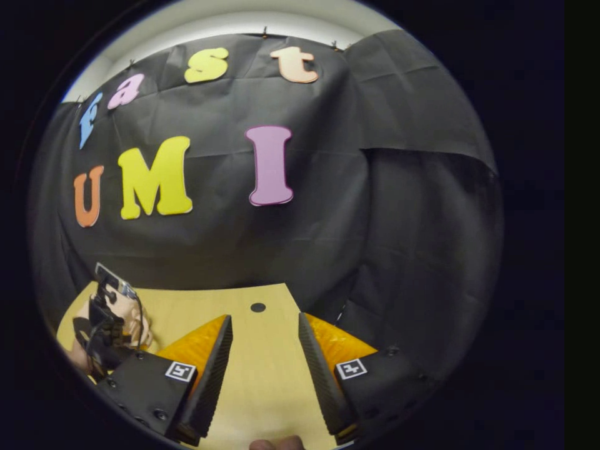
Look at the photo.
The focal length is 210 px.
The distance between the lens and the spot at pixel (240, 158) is 66.6cm.
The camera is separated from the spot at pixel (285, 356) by 46.0cm.
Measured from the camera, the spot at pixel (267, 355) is 45.8cm away.
